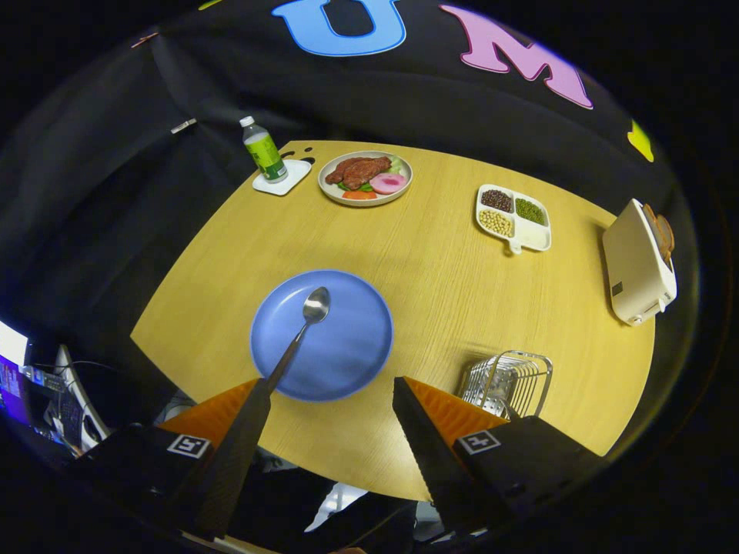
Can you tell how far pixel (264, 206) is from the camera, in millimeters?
~516 millimeters
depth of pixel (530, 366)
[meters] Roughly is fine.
~0.29 meters
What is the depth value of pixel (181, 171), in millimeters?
~650 millimeters
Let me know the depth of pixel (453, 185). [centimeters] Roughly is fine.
~50 centimeters
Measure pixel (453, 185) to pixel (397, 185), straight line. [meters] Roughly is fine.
~0.13 meters
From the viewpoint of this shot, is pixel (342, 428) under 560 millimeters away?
Yes
